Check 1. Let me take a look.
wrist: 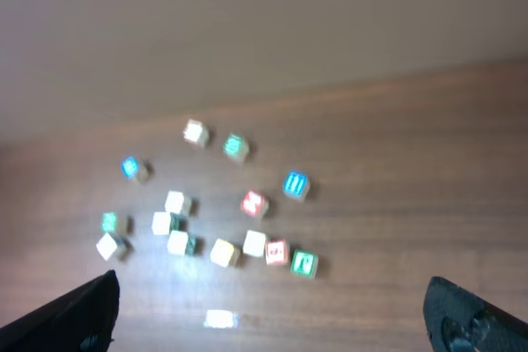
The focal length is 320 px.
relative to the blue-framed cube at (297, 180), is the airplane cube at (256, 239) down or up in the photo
down
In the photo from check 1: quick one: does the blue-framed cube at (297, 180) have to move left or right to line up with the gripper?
left
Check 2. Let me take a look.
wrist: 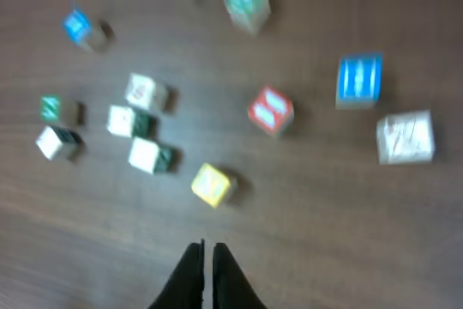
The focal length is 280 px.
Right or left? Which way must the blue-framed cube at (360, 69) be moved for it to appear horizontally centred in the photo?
left
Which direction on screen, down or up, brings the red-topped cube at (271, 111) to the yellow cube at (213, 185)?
down
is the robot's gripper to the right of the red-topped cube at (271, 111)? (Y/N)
N
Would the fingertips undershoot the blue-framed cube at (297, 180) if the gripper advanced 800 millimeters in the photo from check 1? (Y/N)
N
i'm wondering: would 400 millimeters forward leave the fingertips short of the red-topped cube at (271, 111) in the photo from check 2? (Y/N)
N
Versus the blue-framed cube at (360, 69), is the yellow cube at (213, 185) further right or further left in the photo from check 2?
left
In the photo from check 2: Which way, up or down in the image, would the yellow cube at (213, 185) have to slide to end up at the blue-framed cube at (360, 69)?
up
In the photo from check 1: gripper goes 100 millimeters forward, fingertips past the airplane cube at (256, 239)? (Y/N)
N
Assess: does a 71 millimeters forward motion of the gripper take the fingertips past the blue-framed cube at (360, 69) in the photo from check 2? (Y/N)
N
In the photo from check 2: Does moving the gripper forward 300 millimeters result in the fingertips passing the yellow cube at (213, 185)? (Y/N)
Y
